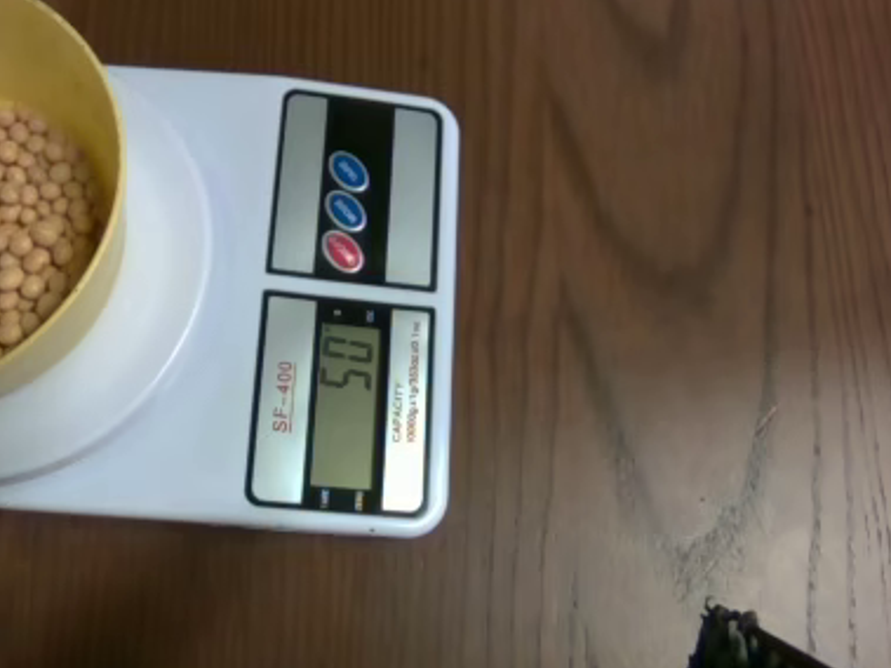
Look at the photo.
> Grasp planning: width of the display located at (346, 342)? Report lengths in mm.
19 mm.
